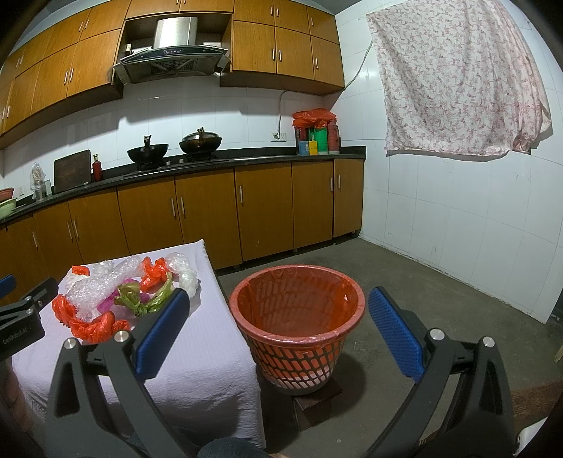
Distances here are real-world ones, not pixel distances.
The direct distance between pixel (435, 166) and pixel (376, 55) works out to 1.09 m.
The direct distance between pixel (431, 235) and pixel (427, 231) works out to 0.05 m.
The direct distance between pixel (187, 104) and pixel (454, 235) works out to 2.29 m.
